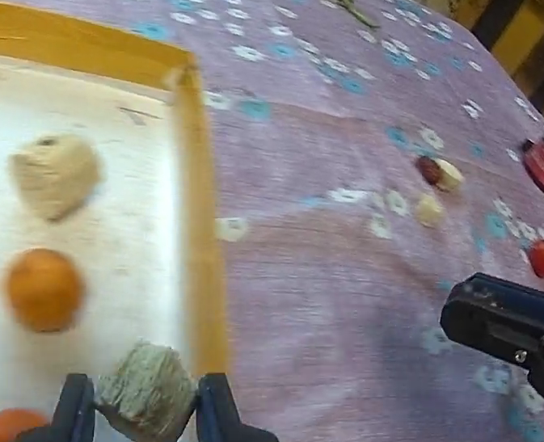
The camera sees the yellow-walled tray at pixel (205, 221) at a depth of 208 millimeters.
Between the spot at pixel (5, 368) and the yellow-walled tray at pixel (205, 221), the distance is 101 millimeters.
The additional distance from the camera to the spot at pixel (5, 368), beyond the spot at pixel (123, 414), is 62 millimeters.
